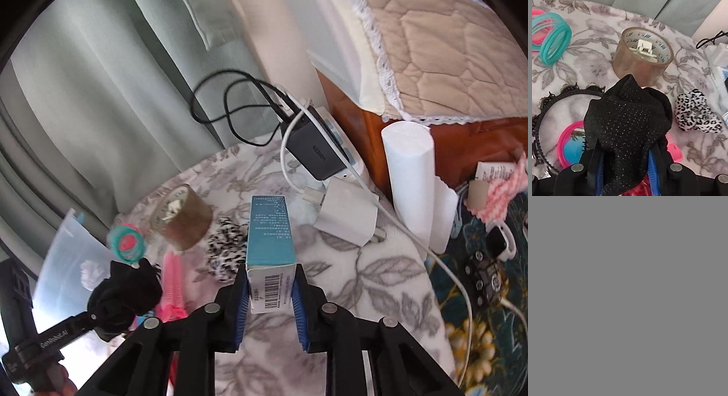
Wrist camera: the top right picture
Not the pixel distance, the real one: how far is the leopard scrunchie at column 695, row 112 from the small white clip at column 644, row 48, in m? 0.126 meters.
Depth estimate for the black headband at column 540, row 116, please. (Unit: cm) 16.5 centimeters.
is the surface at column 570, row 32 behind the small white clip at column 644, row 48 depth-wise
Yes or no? No.
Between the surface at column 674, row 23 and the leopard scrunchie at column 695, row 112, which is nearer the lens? The leopard scrunchie at column 695, row 112.
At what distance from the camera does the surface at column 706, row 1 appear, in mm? 305 millimeters.
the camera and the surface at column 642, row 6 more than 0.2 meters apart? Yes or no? Yes.
